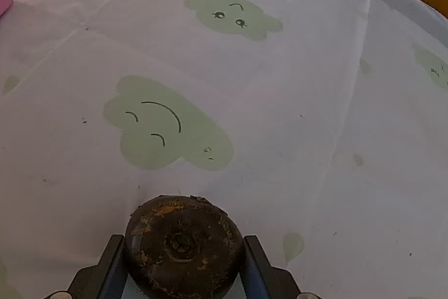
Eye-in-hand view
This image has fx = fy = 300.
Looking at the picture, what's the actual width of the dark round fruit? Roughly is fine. Roughly 0.05m.
